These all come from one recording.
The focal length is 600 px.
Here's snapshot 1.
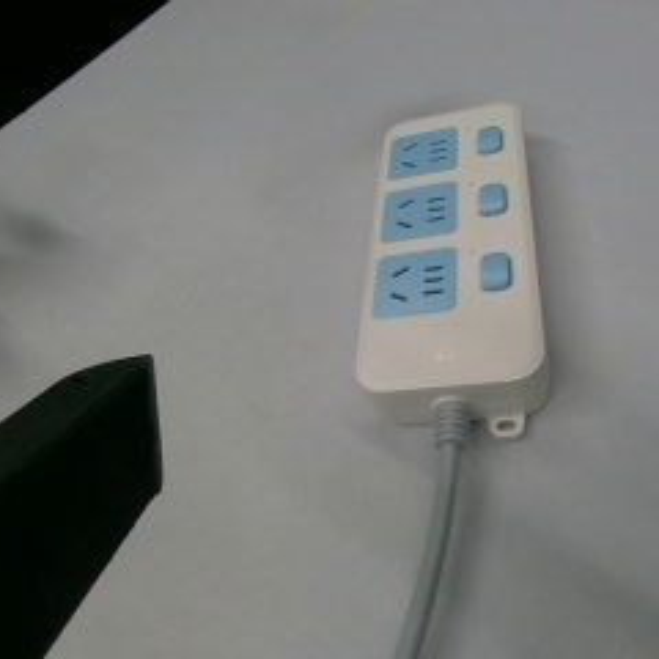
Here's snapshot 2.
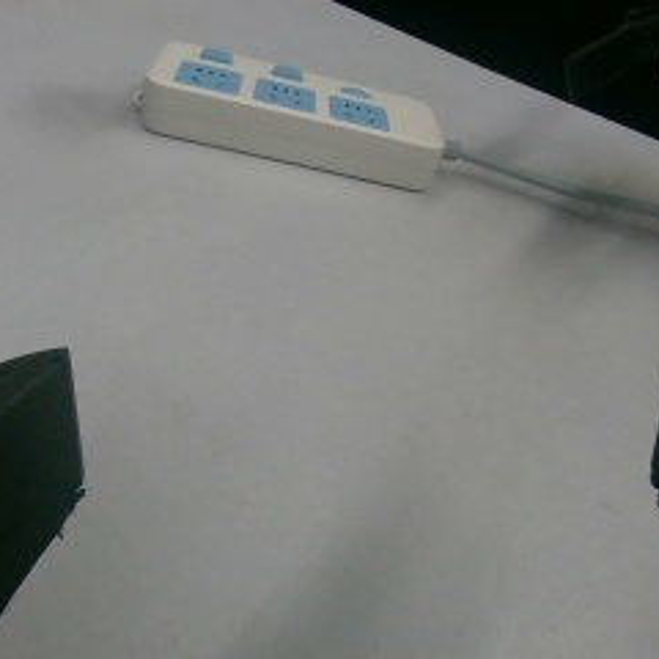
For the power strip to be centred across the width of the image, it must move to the right.
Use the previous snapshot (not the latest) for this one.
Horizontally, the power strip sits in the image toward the right.
